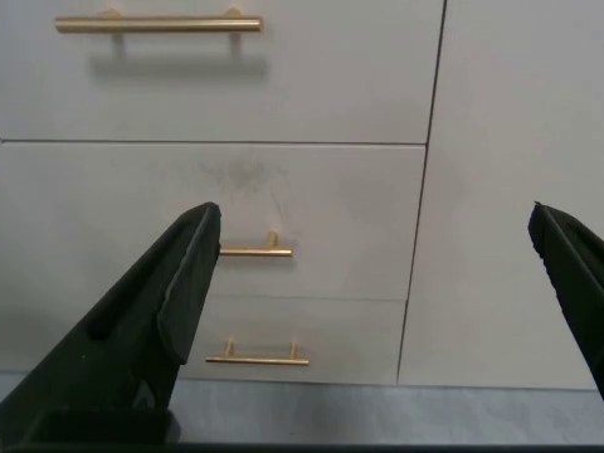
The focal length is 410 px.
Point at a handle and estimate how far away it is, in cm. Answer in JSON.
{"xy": [107, 23], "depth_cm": 27.3}
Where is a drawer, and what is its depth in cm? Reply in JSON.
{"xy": [322, 79], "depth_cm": 31.8}
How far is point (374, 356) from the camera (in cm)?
60.2
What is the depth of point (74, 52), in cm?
31.1
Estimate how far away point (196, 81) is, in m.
0.324
